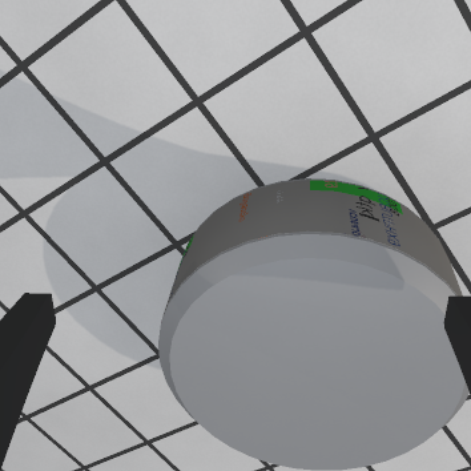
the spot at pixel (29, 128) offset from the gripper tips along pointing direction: 53 mm.
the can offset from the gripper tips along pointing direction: 12 mm.
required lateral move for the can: Right.
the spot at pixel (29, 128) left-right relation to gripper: Left.
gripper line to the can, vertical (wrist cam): Down: 16 mm.
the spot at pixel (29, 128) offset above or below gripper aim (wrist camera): Up: 21 mm.
